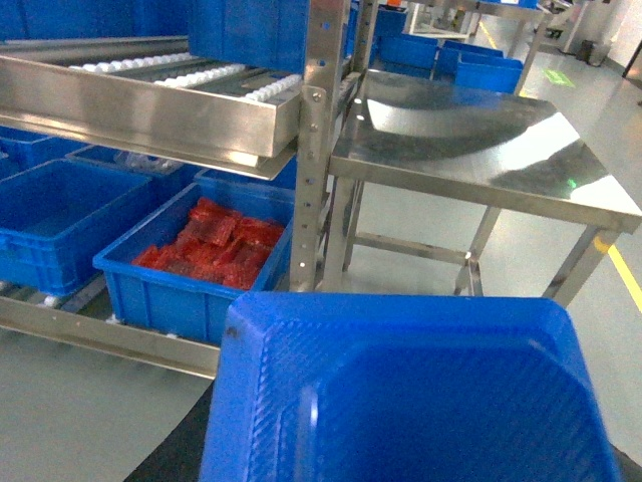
**Question:** Report the depth value at the spot at pixel [344, 152].
(A) 1.325 metres (B) 0.736 metres (C) 0.409 metres (D) 0.227 metres
**Answer:** B

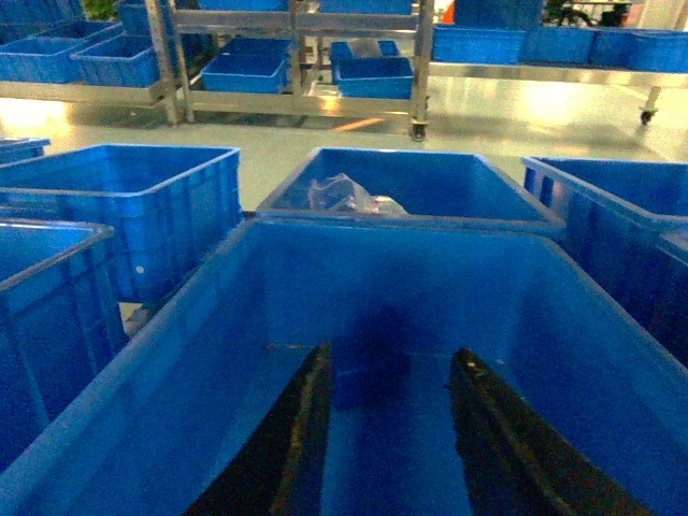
**Question:** Report the depth value at the spot at pixel [142, 466].
(A) 0.240 metres (B) 0.147 metres
**Answer:** A

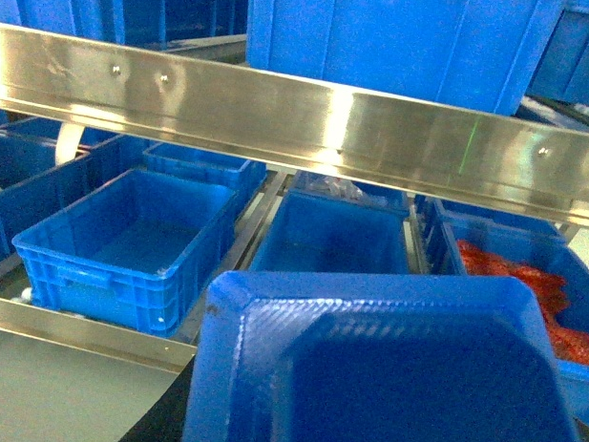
**Question:** Report the depth value at the spot at pixel [31, 326].
(A) 0.797 metres (B) 0.560 metres
**Answer:** A

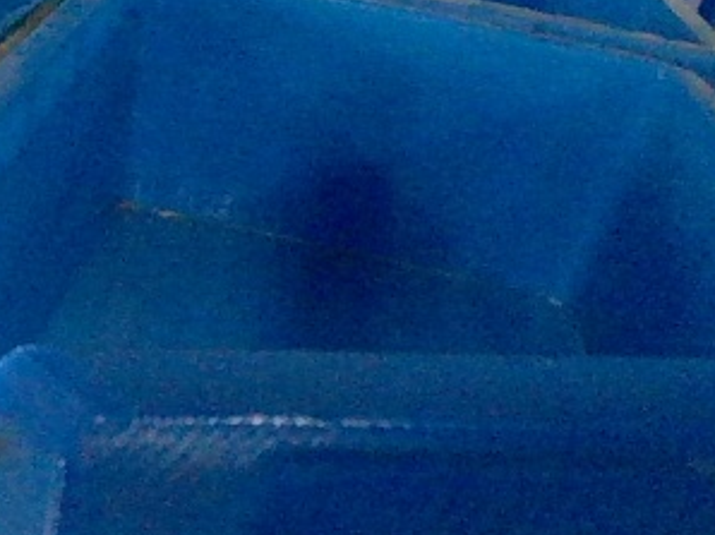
**Question:** Report the depth value at the spot at pixel [255, 471].
(A) 0.028 metres (B) 0.072 metres (C) 0.045 metres (D) 0.116 metres
**Answer:** B

